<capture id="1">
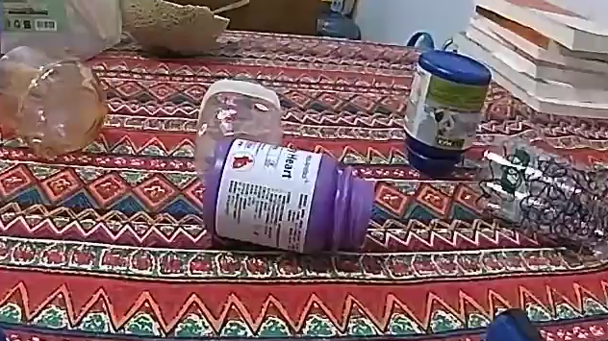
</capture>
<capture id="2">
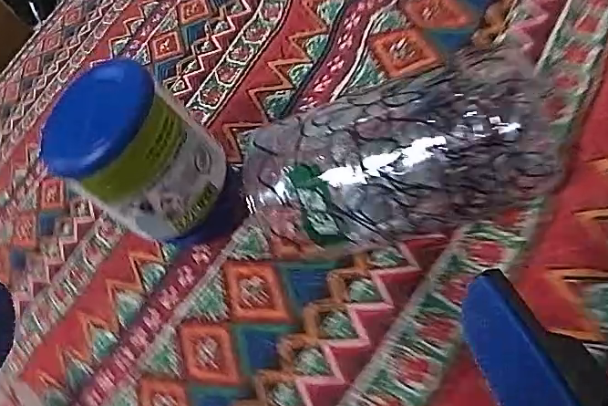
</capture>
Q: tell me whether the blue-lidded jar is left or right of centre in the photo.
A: left
